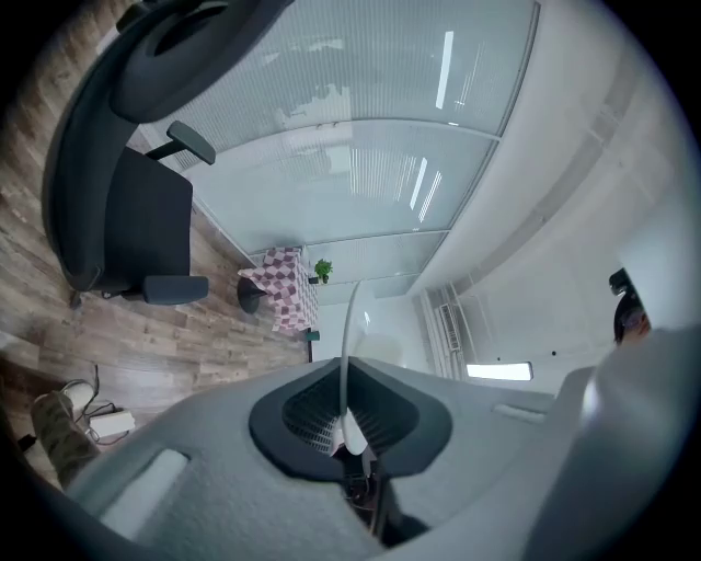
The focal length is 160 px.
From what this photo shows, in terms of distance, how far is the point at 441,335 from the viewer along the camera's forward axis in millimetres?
2856

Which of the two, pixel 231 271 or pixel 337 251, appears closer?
pixel 231 271

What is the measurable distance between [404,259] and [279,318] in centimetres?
172.2

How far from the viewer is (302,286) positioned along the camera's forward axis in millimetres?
1463

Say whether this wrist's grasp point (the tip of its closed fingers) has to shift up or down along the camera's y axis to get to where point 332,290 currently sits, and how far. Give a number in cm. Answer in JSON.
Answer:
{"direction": "down", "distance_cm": 16.3}

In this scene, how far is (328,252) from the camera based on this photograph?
187.4cm

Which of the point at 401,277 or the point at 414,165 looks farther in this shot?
the point at 401,277

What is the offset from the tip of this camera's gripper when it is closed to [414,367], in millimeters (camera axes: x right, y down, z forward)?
(1416, 1848, 3044)

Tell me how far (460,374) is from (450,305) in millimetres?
1364

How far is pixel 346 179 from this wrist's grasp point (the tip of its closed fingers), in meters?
1.243

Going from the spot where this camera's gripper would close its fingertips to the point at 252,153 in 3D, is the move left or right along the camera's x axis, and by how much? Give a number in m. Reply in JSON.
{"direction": "left", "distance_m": 0.602}

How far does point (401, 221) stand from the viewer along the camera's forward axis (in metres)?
1.546

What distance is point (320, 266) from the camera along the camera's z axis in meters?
1.627

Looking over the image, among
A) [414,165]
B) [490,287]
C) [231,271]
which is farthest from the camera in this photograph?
[490,287]

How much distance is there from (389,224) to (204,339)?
74.41 inches

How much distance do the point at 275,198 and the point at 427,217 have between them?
140.6 centimetres

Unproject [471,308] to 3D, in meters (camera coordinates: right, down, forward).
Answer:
(2.320, 0.556, 2.666)

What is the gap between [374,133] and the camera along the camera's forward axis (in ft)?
2.604

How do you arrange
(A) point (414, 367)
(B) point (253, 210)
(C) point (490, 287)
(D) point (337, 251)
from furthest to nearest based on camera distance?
1. (A) point (414, 367)
2. (C) point (490, 287)
3. (D) point (337, 251)
4. (B) point (253, 210)

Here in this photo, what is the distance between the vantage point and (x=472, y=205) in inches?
52.16

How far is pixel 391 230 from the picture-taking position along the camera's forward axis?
1.652 metres

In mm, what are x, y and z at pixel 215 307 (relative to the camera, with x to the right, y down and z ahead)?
(-1113, 239, 1163)

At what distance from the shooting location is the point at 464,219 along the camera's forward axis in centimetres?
150.5

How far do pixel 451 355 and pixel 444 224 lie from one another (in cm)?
254.2

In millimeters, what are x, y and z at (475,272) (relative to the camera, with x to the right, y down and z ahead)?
(2338, -121, 2587)

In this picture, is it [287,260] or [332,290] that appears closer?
[287,260]

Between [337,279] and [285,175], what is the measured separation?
1753 mm
